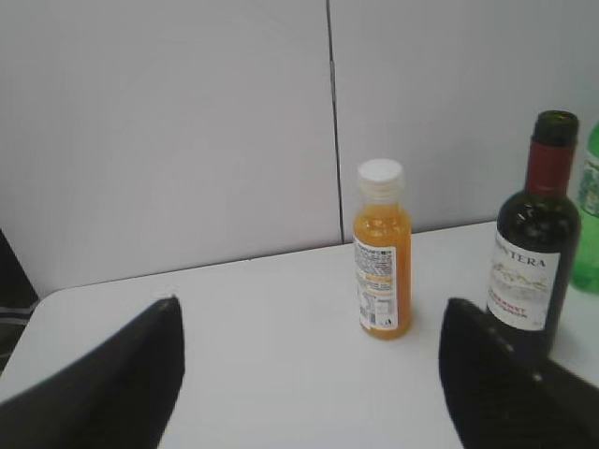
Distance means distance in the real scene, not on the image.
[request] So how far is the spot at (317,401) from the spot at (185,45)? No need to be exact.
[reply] ~36 cm
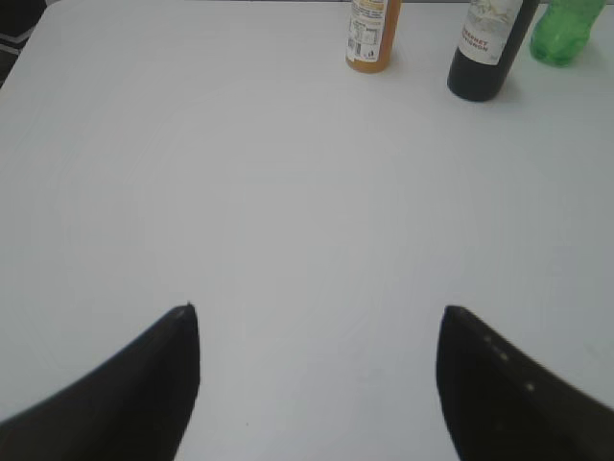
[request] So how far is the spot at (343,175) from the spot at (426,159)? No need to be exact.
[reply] ~9 cm
